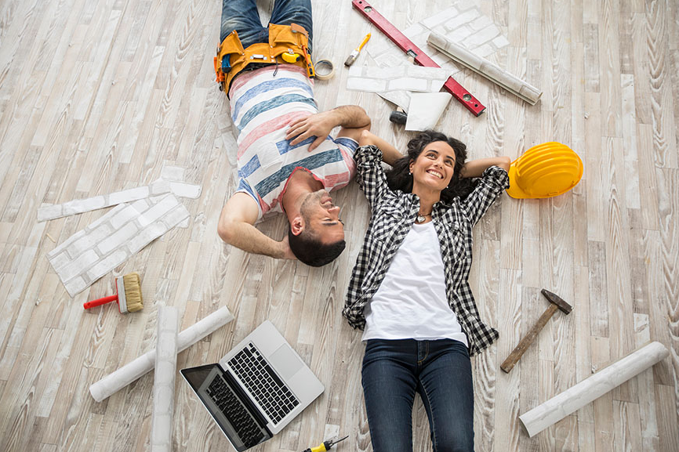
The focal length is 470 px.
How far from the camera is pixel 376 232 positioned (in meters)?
1.92

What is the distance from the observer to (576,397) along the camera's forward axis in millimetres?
1809

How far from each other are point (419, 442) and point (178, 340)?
105cm

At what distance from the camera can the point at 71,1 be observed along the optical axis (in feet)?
8.86

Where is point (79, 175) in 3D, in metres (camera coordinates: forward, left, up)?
(2.29, 1.28, 0.25)

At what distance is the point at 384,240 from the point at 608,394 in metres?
1.08

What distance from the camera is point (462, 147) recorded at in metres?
2.09

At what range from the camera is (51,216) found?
2215 mm

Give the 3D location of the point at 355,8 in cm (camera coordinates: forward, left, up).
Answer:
(257, -9, 120)

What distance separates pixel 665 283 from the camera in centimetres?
200

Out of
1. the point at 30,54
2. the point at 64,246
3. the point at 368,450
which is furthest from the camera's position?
the point at 30,54

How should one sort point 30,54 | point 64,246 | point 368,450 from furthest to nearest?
point 30,54 > point 64,246 > point 368,450

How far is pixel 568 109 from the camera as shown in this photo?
231 centimetres

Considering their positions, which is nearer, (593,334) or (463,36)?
(593,334)

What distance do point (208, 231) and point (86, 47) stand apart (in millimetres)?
1341

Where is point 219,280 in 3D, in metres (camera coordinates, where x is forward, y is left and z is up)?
(2.10, 0.54, -0.24)

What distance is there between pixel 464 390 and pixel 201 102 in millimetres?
1849

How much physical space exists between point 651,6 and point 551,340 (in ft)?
6.20

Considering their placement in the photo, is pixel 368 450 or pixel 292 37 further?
pixel 292 37

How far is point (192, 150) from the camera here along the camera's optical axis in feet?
7.61

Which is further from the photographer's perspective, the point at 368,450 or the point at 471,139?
the point at 471,139

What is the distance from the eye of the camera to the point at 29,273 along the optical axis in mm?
2122

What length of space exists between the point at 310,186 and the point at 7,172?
1553mm
